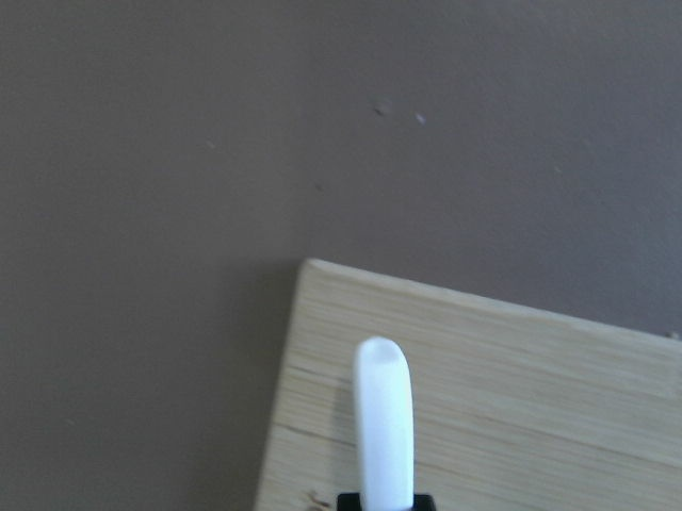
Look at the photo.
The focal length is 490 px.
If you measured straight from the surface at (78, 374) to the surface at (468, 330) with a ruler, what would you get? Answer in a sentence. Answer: Measured in 3D, the distance from the surface at (78, 374) to the surface at (468, 330) is 17.0 cm.
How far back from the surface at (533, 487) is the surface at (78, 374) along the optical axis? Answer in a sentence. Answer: In this image, the surface at (78, 374) is behind the surface at (533, 487) by roughly 4.4 cm.
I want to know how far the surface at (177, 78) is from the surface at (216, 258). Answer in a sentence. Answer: The actual distance between the surface at (177, 78) and the surface at (216, 258) is close to 7.9 cm.
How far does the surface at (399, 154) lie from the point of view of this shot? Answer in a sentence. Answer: Looking through the camera, the surface at (399, 154) is about 19.8 cm away.
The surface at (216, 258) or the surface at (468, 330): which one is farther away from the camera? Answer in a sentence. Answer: In terms of distance to the camera, between the surface at (216, 258) and the surface at (468, 330) the larger belongs to the surface at (216, 258).
